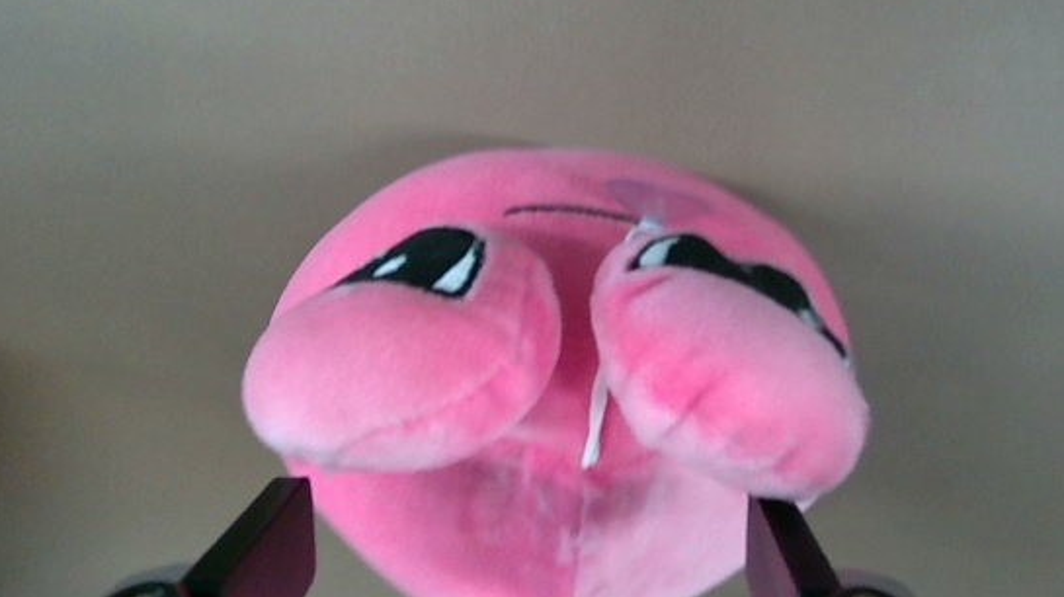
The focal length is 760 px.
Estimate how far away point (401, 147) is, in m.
0.295
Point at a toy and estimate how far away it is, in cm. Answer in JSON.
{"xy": [533, 375], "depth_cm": 13.3}
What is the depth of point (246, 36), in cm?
28.7
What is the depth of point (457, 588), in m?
0.193
